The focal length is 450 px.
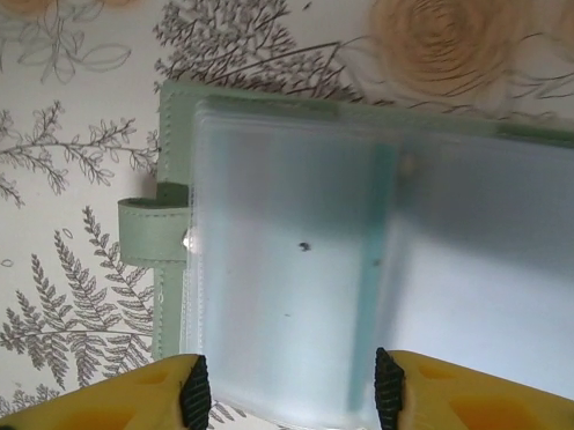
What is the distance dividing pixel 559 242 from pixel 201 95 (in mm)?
112

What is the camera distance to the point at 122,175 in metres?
0.163

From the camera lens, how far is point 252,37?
0.446 feet

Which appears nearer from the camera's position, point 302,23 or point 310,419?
point 302,23

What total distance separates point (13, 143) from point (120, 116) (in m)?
0.054

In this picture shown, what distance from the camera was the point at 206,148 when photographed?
141mm

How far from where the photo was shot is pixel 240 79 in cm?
14.0

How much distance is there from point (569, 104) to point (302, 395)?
0.117m

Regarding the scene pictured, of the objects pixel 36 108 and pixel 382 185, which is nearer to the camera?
pixel 382 185

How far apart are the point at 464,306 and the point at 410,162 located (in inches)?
1.71

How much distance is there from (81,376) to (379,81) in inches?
6.70

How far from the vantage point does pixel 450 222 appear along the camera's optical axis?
12.4 centimetres

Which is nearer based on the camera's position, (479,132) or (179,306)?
(479,132)

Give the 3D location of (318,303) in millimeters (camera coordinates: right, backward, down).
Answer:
(10, -139, 27)

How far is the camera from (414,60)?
123mm

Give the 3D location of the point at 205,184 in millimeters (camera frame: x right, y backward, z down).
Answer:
(-26, -144, -10)

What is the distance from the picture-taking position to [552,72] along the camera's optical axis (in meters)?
0.113

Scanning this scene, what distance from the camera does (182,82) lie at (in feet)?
0.482

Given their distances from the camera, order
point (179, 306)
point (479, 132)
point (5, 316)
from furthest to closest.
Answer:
point (5, 316)
point (179, 306)
point (479, 132)

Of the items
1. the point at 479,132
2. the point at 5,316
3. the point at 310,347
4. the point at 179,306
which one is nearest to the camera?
the point at 479,132

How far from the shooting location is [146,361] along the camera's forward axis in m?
0.180

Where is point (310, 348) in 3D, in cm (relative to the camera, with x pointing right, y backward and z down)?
(0.7, -14.4, 4.2)

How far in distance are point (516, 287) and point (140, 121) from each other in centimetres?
12.9
